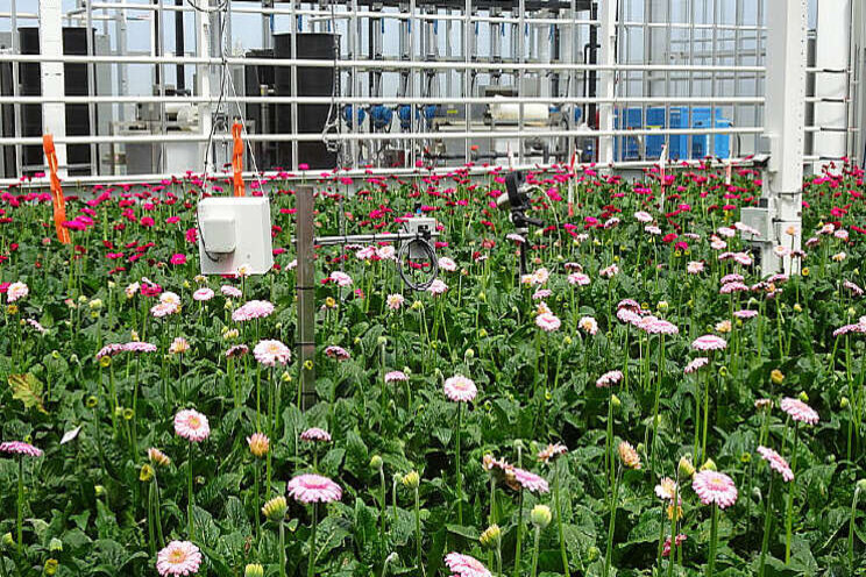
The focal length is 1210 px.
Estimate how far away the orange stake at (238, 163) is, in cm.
340.4
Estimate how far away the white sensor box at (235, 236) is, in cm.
279.9
